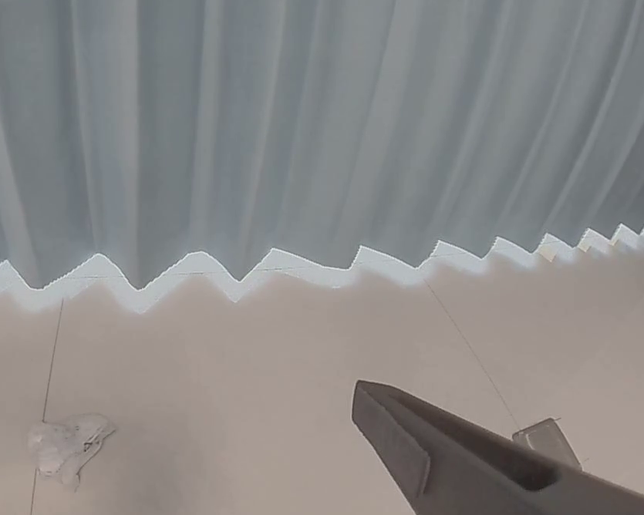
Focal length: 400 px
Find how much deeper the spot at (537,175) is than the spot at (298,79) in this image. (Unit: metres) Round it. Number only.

0.29

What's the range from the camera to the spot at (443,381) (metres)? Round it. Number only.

0.75

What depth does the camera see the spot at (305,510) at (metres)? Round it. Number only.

0.53

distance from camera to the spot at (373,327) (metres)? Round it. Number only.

0.81

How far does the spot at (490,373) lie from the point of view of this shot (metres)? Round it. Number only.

0.78

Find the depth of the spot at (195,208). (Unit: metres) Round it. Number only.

0.69

